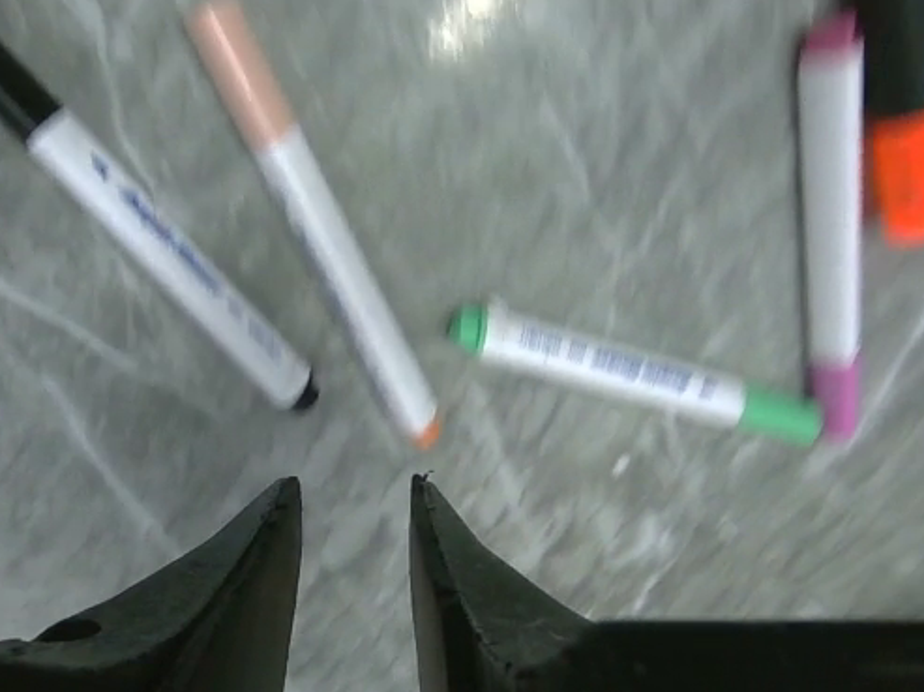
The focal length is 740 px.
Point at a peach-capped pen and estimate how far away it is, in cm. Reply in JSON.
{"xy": [308, 240], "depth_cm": 18.1}
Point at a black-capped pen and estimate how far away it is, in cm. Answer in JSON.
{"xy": [120, 203], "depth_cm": 17.1}
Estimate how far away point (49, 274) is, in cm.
18.5
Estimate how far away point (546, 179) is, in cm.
18.8
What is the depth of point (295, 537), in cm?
13.8
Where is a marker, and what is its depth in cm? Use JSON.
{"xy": [908, 130], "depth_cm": 17.7}
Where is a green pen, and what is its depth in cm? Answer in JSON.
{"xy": [634, 372], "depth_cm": 21.1}
